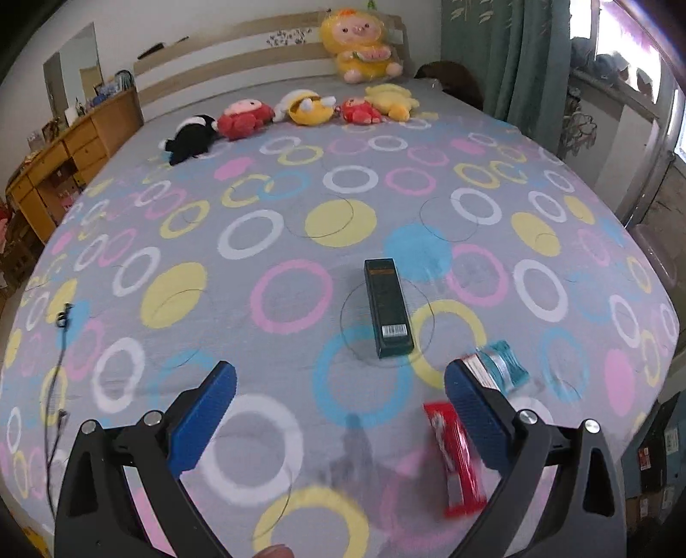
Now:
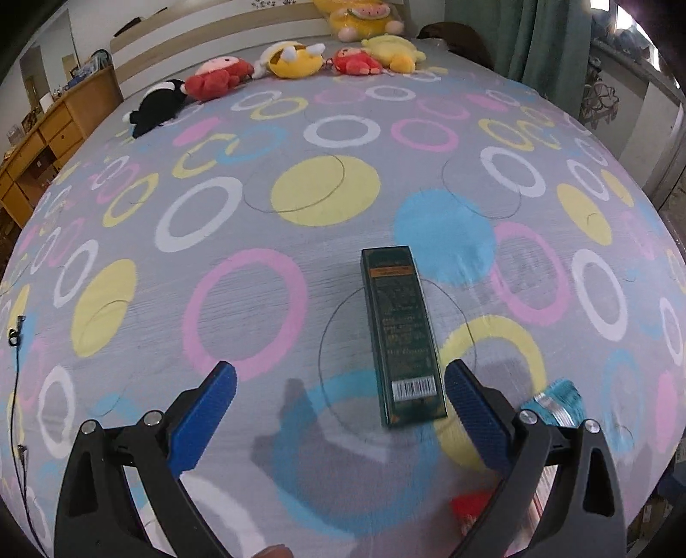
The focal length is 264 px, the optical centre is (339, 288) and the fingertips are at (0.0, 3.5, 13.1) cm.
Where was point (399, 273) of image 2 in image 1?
[386, 273]
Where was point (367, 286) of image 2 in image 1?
[368, 280]
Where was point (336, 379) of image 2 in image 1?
[351, 329]
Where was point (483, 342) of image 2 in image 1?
[440, 314]
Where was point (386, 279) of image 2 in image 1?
[379, 276]
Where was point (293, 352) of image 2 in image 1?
[325, 316]
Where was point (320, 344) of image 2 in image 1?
[341, 311]
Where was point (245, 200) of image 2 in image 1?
[287, 228]
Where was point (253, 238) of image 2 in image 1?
[295, 253]
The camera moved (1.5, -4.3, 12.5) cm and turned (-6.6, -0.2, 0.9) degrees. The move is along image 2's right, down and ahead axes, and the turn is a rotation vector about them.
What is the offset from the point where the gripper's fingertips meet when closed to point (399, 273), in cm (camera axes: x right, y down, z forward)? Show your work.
Match in image 1: (386, 273)
Lens distortion: small
Without the rotation = (386, 273) rotated by (6.6, 0.2, -0.9) degrees = (387, 241)
Disparity in y = 241 - 273 = -32 px
Pixels from centre = 241 - 288 = -47 px
Depth = (focal length * move down - pixels from centre * move ahead) / disparity = (264 * (-4.3) - (-47) * 12.5) / (-32) = (-1135.2 - (-587.5)) / (-32) = -547.7 / (-32) = 17.1 cm
Right of the camera = (x - centre x) * depth / focal length = (399 - 339) * 17.1 / 264 = 3.9 cm
Down from the camera = (y - centre y) * depth / focal length = (273 - 288) * 17.1 / 264 = -1.0 cm
Offset = (right, down, depth) - fingertips = (3.9, -1.0, 17.1) - (0.0, 3.5, 13.1) = (3.9, -4.5, 4.0) cm
Between the fingers? no
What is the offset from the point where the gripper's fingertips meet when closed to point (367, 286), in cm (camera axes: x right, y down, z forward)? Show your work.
Match in image 1: (368, 280)
Lens distortion: small
Without the rotation = (368, 280) rotated by (6.6, 0.2, -0.9) degrees = (369, 249)
Disparity in y = 249 - 286 = -37 px
Pixels from centre = 249 - 288 = -39 px
Depth = (focal length * move down - pixels from centre * move ahead) / disparity = (264 * (-4.3) - (-39) * 12.5) / (-37) = (-1135.2 - (-487.5)) / (-37) = -647.7 / (-37) = 17.5 cm
Right of the camera = (x - centre x) * depth / focal length = (367 - 339) * 17.5 / 264 = 1.9 cm
Down from the camera = (y - centre y) * depth / focal length = (286 - 288) * 17.5 / 264 = -0.1 cm
Offset = (right, down, depth) - fingertips = (1.9, -0.1, 17.5) - (0.0, 3.5, 13.1) = (1.9, -3.6, 4.4) cm
Between the fingers? no
